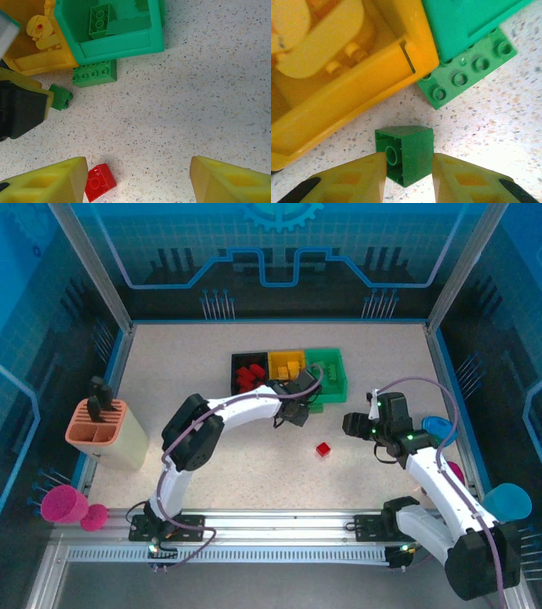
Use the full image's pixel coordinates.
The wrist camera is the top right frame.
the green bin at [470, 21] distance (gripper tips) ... 8.0cm
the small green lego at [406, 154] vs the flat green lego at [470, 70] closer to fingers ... The small green lego
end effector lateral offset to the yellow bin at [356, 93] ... Left 2.9cm
